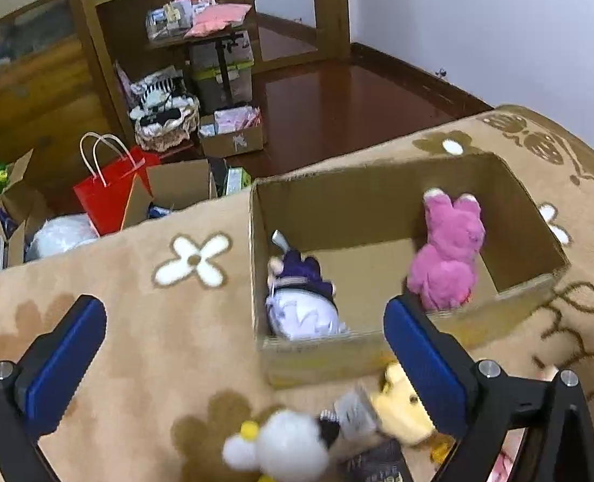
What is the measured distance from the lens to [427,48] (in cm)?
148.0

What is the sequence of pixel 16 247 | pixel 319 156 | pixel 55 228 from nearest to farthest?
pixel 16 247
pixel 55 228
pixel 319 156

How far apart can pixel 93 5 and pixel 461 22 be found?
1567mm

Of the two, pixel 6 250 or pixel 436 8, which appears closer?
pixel 6 250

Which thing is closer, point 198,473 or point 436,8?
point 198,473

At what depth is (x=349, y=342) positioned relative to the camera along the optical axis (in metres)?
0.194

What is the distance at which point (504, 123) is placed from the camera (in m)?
0.508

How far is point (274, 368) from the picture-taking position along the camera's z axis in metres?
0.222

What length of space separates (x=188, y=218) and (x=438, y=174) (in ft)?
0.979

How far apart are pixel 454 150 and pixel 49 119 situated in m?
1.323

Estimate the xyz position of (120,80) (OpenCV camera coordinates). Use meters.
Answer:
(-0.665, -0.610, 1.039)

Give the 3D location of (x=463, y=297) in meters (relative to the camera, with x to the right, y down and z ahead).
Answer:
(0.145, 0.052, 0.261)

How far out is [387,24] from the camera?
163.2cm

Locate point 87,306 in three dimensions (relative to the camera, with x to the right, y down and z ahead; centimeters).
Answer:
(-6.4, 2.2, 8.7)

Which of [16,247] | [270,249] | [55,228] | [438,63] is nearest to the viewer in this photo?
[270,249]

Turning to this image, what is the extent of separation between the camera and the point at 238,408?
25.4 cm

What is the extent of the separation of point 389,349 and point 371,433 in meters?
0.082

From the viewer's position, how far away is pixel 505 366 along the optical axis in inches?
10.05

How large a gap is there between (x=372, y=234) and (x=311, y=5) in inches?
76.93

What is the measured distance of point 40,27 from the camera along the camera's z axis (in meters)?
0.726

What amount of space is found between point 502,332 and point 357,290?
154mm

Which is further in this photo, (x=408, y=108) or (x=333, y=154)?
(x=408, y=108)

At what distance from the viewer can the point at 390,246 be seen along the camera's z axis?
13.81 inches
